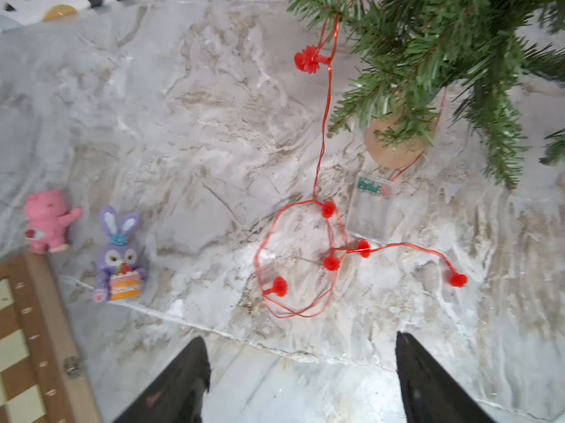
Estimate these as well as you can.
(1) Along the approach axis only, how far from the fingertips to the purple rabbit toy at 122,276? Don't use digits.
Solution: fourteen centimetres
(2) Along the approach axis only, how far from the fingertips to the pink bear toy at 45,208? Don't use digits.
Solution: nineteen centimetres
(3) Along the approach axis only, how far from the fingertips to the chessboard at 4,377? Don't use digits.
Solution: eight centimetres
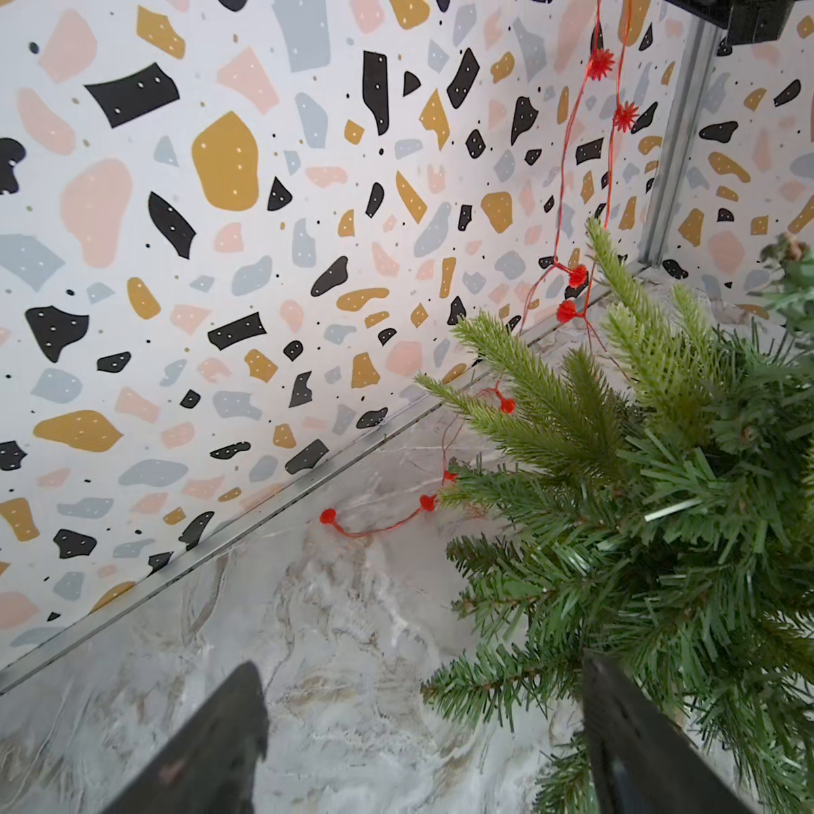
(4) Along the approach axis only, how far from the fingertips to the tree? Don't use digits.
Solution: five centimetres
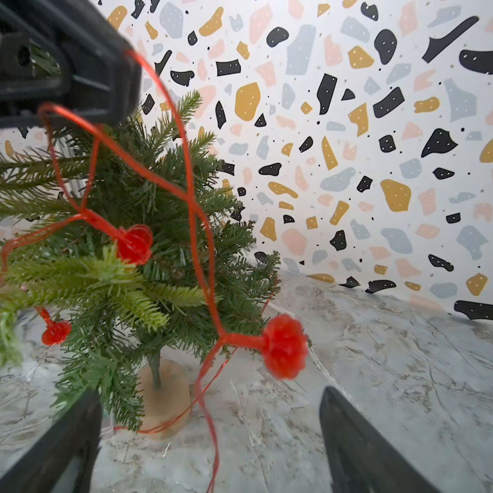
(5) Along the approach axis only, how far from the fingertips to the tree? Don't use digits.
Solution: seven centimetres
